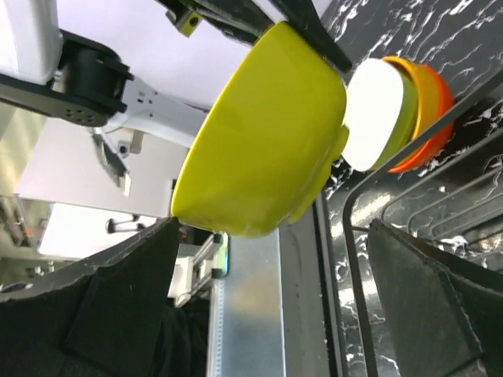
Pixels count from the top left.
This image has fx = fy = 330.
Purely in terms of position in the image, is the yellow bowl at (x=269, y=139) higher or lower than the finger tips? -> higher
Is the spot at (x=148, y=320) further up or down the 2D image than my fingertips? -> down
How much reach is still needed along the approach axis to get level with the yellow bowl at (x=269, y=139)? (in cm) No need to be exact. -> 1 centimeter
